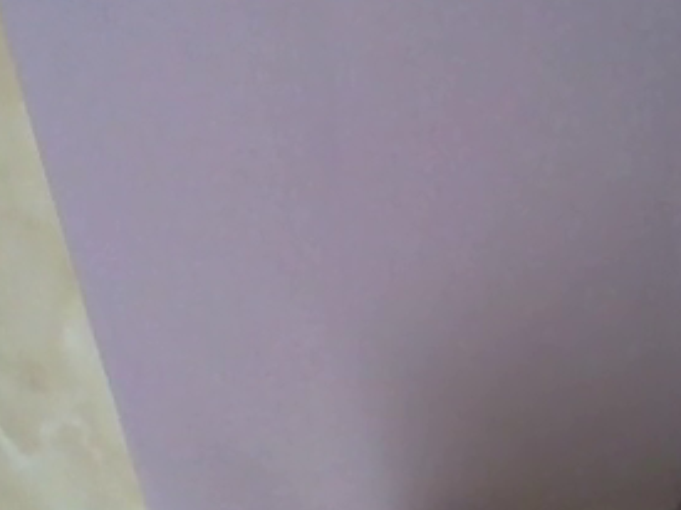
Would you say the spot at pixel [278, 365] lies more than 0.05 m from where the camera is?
Yes

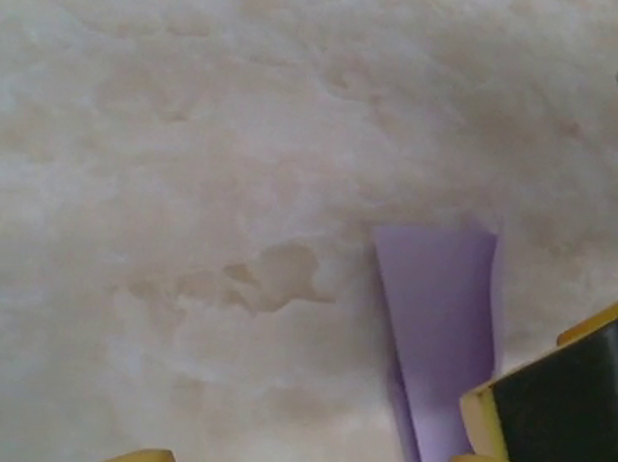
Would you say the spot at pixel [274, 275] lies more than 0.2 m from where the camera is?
Yes

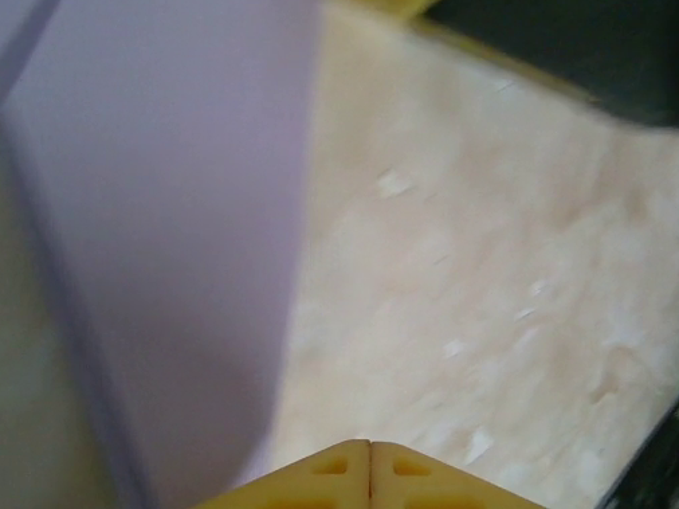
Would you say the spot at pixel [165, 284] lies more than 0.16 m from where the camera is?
No

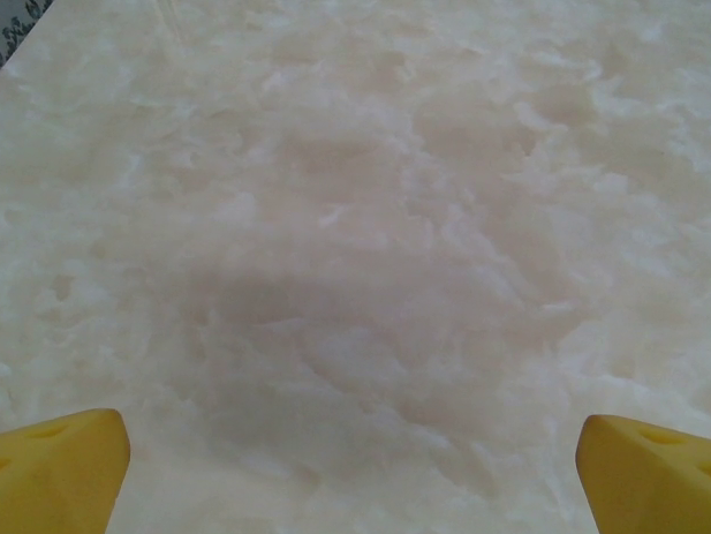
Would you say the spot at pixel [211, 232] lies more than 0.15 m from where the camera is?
Yes

